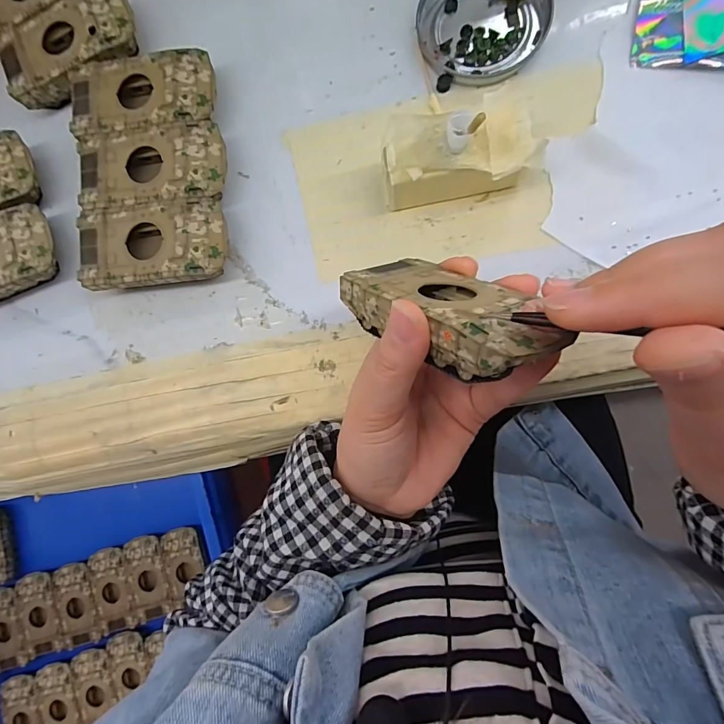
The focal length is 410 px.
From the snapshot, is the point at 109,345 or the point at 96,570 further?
the point at 96,570

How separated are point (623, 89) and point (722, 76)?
2.02 inches

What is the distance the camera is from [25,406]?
26.8cm

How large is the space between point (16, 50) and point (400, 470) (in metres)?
0.376

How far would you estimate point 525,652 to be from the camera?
0.557ft

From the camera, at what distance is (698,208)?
0.252m

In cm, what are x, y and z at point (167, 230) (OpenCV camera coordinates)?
(-12.3, -8.2, 25.4)

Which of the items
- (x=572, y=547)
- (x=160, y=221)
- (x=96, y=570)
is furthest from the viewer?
(x=96, y=570)

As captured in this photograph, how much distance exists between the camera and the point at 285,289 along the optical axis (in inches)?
10.57

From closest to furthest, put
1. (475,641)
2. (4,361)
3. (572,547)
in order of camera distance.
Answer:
(475,641)
(572,547)
(4,361)

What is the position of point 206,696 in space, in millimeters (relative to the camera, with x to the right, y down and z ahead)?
(-61, 132, 149)

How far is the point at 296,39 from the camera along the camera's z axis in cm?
28.9

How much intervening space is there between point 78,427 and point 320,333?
0.174 meters

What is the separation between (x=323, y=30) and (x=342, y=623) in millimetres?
361

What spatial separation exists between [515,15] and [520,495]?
307 mm

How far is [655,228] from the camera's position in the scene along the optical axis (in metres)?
0.252

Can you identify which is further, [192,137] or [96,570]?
[96,570]

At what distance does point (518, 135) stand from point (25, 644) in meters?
0.729

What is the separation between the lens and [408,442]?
0.625 ft

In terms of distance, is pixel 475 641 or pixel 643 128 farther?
pixel 643 128

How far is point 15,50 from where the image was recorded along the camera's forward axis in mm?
277

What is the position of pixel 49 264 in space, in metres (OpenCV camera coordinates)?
(-0.211, -0.065, 0.266)

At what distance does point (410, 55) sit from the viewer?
278 millimetres
